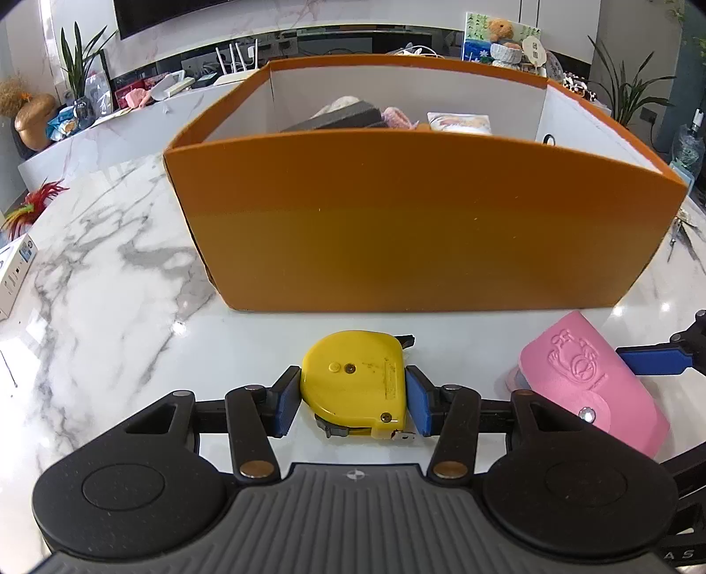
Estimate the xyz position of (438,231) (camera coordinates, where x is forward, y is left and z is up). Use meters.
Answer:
(0.154, -0.041, 0.031)

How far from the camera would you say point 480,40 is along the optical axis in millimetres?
1108

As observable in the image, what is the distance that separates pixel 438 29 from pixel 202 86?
3.648 ft

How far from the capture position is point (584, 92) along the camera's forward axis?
1.083 metres

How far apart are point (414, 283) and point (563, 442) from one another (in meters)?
0.131

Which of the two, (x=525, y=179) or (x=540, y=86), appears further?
(x=540, y=86)

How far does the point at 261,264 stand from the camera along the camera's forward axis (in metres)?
0.173

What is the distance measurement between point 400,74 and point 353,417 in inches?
11.78

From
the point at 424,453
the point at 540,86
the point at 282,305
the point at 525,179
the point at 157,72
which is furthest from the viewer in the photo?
the point at 157,72

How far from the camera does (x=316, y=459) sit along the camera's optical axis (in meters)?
0.149

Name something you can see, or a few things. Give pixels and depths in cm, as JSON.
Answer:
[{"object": "white marble table", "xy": [102, 283], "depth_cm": 23.3}, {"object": "orange cardboard box", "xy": [424, 221], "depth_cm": 15.0}, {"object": "yellow plastic tape measure", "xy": [356, 382], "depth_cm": 14.2}]

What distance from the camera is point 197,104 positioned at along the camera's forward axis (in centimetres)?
114.2

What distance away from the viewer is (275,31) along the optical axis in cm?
111.2

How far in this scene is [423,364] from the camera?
7.16 inches

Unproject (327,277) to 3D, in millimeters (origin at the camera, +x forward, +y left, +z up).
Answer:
(180, 15, 10)

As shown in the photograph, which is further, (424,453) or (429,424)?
(424,453)

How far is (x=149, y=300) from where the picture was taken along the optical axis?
219mm

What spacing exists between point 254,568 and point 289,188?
0.443ft
